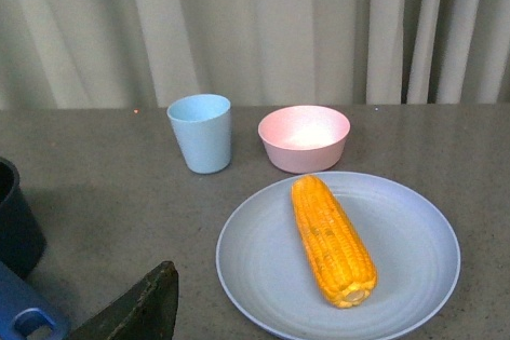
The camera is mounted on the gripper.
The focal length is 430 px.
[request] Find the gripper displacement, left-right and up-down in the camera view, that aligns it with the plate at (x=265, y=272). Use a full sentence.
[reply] The lateral and vertical move bringing the gripper in line with the plate at (x=265, y=272) is 5.9 centimeters to the left and 21.0 centimeters down.
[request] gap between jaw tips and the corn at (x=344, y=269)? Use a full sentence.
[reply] From the fingertips, the distance to the corn at (x=344, y=269) comes to 25.6 centimeters.
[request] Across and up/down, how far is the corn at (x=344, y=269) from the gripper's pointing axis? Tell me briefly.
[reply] Shift 1.2 centimeters to the right and 17.3 centimeters down.
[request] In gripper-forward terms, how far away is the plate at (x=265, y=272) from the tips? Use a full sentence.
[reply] The plate at (x=265, y=272) lies ahead of the gripper tips, along the gripper axis, by 22.5 centimeters.
